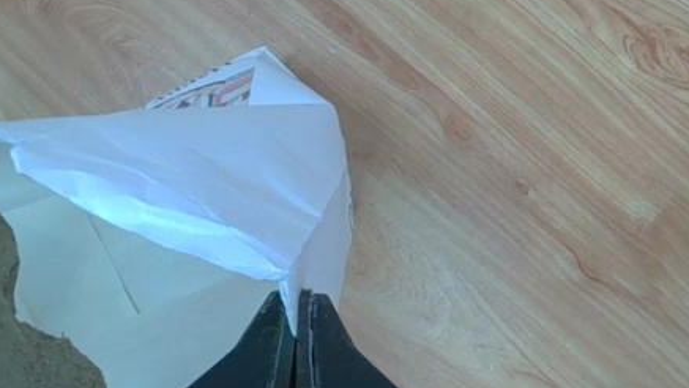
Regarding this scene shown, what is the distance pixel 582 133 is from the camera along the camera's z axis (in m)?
0.393

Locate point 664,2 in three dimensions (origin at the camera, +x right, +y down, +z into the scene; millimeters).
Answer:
(174, -104, 388)

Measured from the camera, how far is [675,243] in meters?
0.394

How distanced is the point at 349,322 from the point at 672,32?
0.242 m

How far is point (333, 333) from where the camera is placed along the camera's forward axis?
0.115 metres

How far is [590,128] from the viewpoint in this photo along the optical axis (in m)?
0.392

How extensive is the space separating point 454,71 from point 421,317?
0.469 ft

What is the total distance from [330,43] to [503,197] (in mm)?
133

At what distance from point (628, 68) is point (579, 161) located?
2.25 inches

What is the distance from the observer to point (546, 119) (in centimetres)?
39.3

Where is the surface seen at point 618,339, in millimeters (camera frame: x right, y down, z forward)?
(156, 84, 397)

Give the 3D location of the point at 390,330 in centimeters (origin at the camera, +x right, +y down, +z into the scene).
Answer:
(2.6, 8.1, 40.1)

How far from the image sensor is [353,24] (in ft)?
1.292

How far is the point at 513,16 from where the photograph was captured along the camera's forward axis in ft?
1.283

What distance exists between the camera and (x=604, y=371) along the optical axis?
0.398 metres

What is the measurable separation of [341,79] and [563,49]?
0.409 ft

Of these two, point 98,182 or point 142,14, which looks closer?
point 98,182

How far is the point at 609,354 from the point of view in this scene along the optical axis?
1.305ft

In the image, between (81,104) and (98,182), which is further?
(81,104)

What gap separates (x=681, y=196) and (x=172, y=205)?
0.365 metres
